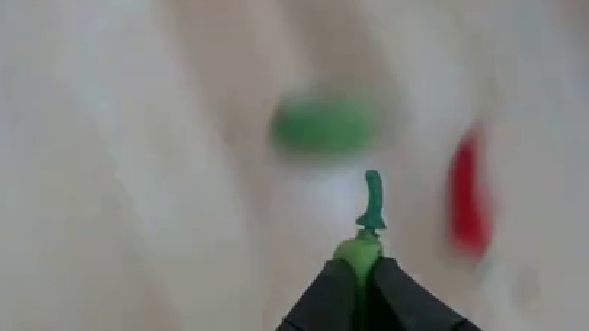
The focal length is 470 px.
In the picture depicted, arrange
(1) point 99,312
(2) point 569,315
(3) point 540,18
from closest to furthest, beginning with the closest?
1. (1) point 99,312
2. (2) point 569,315
3. (3) point 540,18

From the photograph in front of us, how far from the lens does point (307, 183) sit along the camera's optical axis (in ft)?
0.644

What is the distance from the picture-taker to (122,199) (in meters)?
0.187

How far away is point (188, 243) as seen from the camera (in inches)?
7.35

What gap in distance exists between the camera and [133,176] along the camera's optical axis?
0.189m

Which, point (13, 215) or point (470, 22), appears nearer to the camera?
point (13, 215)

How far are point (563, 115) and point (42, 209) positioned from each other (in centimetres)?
22.6

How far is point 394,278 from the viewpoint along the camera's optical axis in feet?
0.305

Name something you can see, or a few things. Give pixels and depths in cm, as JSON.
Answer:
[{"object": "small chili", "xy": [358, 250], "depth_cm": 10.6}, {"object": "red chili", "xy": [466, 193], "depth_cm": 19.7}]

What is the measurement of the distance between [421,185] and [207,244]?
0.093 metres

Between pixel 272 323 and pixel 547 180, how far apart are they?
0.137m

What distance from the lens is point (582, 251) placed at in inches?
8.10

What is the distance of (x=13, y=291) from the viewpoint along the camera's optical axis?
6.95 inches

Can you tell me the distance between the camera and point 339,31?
0.209 metres

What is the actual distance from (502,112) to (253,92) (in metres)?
0.111

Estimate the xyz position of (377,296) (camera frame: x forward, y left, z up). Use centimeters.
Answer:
(8.6, -1.5, -2.4)

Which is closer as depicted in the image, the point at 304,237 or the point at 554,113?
the point at 304,237

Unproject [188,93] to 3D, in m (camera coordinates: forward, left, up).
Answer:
(0.197, 0.043, 0.029)
